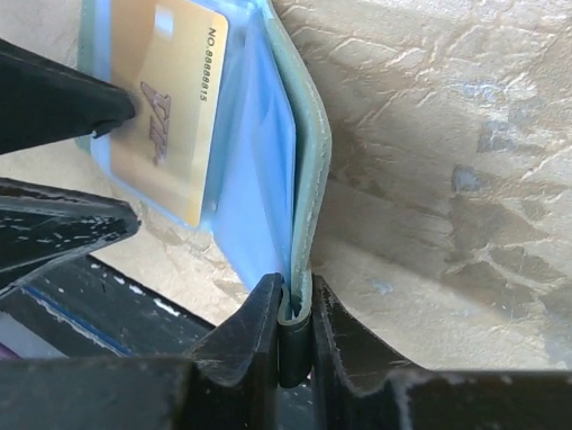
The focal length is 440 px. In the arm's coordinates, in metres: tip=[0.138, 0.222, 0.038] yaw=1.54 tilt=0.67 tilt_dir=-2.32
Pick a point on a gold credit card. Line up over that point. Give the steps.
Gold credit card: pixel (168, 39)
Where the gripper would land: (335, 248)
Error right in the image ≈ -0.059 m
Error up in the image ≈ 0.074 m
Image right, in the arm's axes = (cos(yaw), sin(yaw)) = (cos(1.54), sin(1.54)) = (0.031, 1.000)
Image up, in the arm's axes = (-sin(yaw), cos(yaw)) = (-1.000, 0.031)
Move = error right × image right + error up × image up = -0.059 × (0.031, 1.000) + 0.074 × (-1.000, 0.031) = (-0.076, -0.057) m
New position = tip + move = (0.138, 0.222) + (-0.076, -0.057) = (0.062, 0.165) m
Distance to move = √((-0.076)² + (-0.057)²) = 0.095 m
Already lined up (within 0.02 m)? 0.095 ≥ 0.02, so no
